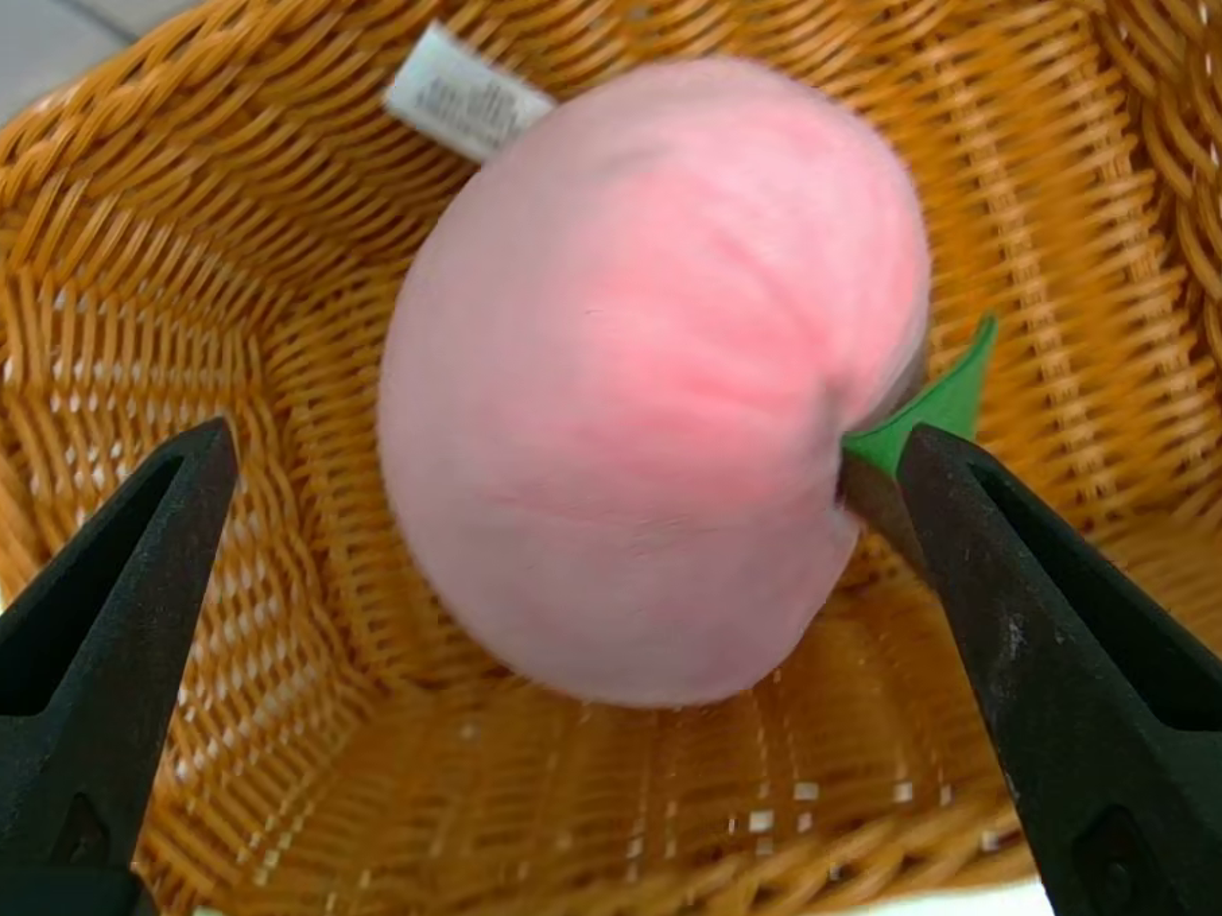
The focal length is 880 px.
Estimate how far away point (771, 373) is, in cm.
14.7
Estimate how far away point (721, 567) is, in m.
0.157
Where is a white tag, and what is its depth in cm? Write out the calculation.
Pixel: (472, 105)
Endpoints: (440, 142), (492, 64)
Apparent span = √((492 - 440)² + (142 - 64)²) = 94 px
Physical span ≈ 2.1 cm
Depth = focal length × physical span / apparent span = 880 × 2.1 / 94 = 19.7 cm
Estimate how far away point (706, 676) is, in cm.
16.9
